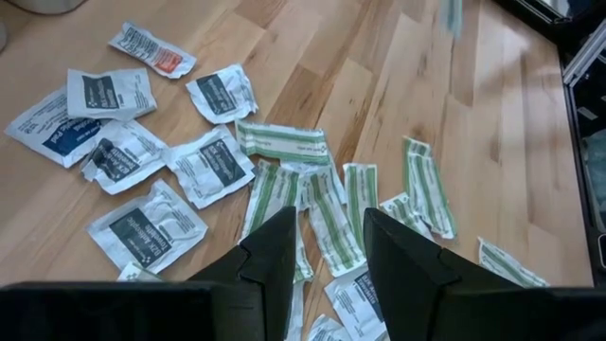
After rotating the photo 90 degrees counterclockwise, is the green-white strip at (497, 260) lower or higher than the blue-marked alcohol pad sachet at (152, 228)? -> Higher
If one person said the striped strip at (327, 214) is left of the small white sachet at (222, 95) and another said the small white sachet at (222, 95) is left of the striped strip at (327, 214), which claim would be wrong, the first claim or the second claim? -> The first claim
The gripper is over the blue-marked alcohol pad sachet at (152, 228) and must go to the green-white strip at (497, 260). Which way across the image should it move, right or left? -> Right
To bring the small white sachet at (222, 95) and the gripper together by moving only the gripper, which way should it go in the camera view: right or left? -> Left
